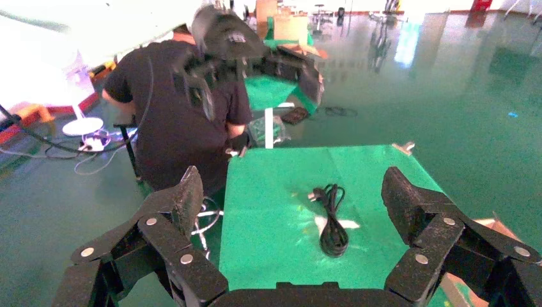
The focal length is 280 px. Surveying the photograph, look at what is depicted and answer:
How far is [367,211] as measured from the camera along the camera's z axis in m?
0.615

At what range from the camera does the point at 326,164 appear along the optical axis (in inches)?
29.79

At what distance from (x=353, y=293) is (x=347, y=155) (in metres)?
0.744

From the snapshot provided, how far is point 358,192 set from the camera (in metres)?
0.671

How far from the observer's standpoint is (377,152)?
794 millimetres

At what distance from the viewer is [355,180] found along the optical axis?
2.287ft

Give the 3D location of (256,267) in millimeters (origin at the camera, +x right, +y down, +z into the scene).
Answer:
(-30, 206, 519)

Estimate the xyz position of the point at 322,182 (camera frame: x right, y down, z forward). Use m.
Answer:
(0.125, 0.065, 0.704)

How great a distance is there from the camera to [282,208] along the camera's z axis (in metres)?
0.624

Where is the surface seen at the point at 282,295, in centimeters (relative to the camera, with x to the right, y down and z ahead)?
(0.2, 3.4, 6.8)

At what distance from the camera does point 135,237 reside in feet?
0.323

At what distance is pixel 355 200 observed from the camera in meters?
0.649

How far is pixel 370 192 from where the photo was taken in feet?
2.182
